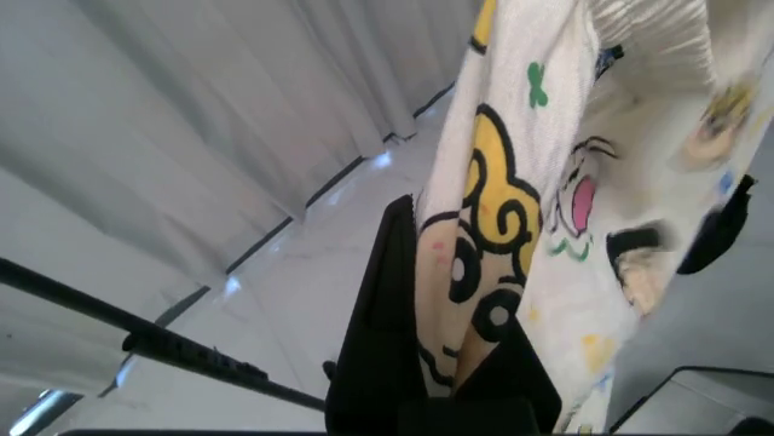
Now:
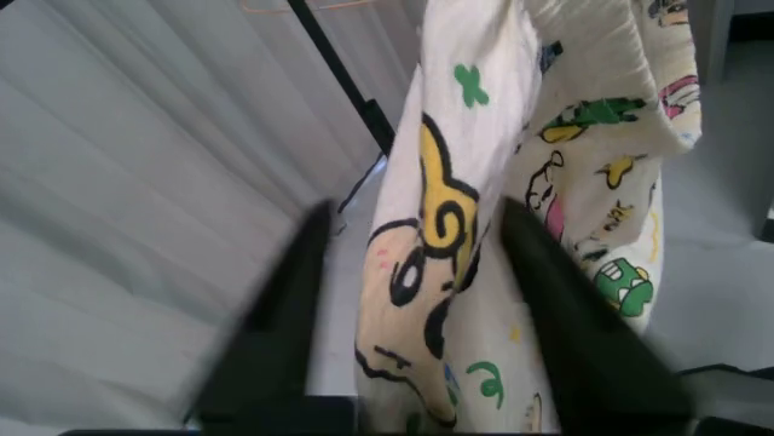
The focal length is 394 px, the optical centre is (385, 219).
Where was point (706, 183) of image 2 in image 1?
out of view
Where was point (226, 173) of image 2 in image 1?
[317, 45]
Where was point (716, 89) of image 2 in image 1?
out of view
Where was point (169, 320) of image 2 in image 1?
[232, 177]
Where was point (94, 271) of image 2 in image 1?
[176, 111]
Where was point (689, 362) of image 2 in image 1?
[733, 363]
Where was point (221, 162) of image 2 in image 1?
[315, 32]
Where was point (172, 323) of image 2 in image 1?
[233, 181]
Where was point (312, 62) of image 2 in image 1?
out of view
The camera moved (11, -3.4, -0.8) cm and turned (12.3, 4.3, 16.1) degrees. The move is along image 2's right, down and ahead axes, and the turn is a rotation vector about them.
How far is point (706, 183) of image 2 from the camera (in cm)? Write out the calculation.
Same point in image 1: out of view, so can't triangulate
Estimated depth ≈ 105.9 cm
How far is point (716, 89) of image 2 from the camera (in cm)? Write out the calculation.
Same point in image 1: out of view, so can't triangulate
Estimated depth ≈ 121.3 cm
